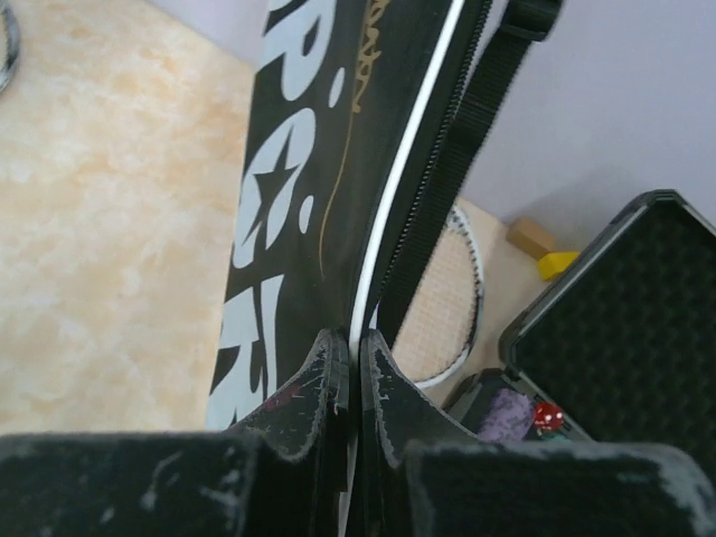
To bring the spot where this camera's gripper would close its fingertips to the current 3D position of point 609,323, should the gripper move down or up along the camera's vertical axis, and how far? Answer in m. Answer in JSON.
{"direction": "down", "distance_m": 0.029}

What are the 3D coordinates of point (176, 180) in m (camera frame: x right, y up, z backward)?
(-0.168, 0.081, -0.450)

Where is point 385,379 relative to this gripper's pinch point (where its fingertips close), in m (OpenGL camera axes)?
(0.007, -0.002, 0.049)

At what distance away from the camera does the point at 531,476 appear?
0.032 metres

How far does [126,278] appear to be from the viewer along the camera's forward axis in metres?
0.394

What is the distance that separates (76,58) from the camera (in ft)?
1.541

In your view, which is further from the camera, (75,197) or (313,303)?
(75,197)

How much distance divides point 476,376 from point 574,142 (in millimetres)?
254

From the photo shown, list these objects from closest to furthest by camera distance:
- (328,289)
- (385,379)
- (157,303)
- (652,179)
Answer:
1. (385,379)
2. (328,289)
3. (157,303)
4. (652,179)

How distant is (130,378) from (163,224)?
0.449 ft

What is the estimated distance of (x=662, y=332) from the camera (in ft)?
1.412

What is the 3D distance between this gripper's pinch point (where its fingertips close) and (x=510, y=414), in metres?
0.288

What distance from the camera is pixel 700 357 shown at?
428mm

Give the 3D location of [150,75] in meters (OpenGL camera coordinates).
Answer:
(-0.211, 0.196, -0.493)

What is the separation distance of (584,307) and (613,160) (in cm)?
15.8

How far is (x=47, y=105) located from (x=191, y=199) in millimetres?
152

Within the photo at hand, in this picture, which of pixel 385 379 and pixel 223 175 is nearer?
pixel 385 379

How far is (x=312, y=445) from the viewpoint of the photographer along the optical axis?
0.218 ft

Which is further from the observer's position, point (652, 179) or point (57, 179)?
point (652, 179)

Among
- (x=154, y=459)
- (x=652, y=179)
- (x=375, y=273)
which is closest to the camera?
(x=154, y=459)

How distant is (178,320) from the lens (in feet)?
1.291

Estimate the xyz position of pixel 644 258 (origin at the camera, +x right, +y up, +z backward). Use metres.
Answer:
(0.257, 0.008, -0.426)

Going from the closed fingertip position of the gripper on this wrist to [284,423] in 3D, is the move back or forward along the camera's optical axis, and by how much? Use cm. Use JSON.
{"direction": "back", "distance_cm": 7.1}

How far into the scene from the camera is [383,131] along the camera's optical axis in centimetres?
14.0

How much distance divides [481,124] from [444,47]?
0.242ft

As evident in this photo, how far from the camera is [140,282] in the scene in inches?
15.59

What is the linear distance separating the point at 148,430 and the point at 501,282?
382 mm
